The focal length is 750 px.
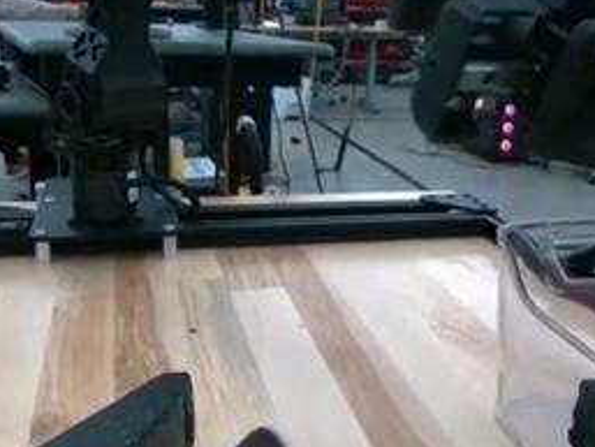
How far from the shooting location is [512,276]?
392 millimetres

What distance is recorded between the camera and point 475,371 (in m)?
0.469

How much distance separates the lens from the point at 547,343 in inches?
15.39

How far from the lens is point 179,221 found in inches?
27.52

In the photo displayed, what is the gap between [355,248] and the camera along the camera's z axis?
69.9 cm

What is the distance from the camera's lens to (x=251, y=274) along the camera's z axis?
2.065 feet

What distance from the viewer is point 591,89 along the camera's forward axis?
0.282 metres

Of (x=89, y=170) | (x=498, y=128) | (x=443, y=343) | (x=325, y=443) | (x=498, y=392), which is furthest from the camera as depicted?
(x=89, y=170)

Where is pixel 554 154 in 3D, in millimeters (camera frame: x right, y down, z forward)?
(103, -28, 302)

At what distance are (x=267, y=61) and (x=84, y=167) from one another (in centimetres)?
58.1

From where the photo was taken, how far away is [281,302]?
57.0 cm

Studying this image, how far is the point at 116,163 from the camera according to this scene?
0.654m

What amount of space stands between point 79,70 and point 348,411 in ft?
1.195

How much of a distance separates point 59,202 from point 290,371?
0.357 m

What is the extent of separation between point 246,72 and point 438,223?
1.778ft

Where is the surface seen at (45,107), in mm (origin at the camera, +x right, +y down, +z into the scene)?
(-355, -161, 1076)

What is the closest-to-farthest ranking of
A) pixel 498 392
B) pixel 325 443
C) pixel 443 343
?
1. pixel 325 443
2. pixel 498 392
3. pixel 443 343

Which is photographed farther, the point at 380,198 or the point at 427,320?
the point at 380,198

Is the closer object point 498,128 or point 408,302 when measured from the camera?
point 498,128

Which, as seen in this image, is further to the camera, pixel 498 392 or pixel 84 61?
pixel 84 61

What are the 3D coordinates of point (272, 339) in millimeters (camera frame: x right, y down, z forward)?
(-17, 79, 510)

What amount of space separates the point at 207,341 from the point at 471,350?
178 mm

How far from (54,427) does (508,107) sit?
0.279m
